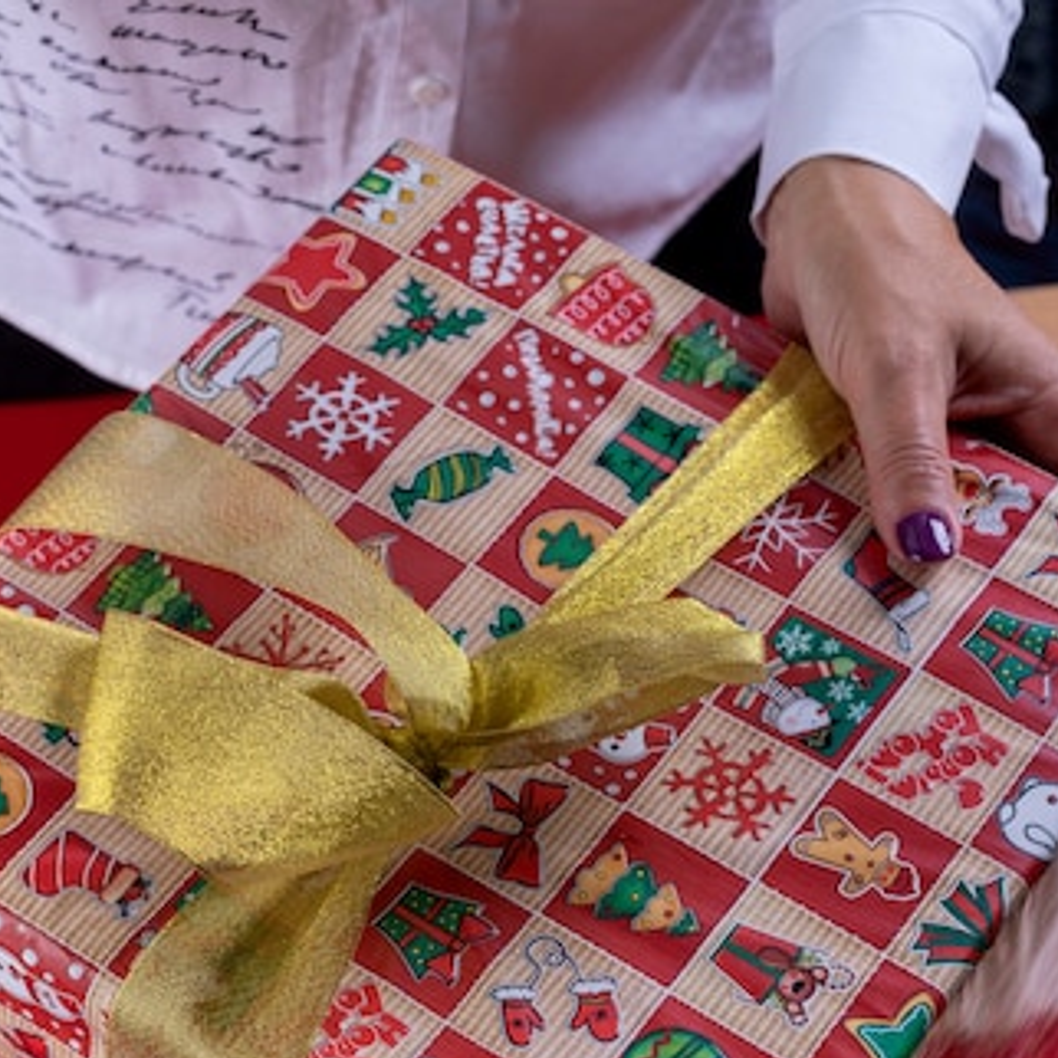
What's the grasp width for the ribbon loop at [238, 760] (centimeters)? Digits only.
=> 5.2
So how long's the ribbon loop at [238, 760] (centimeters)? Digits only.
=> 9.0
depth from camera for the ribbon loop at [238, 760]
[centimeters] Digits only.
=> 90.0
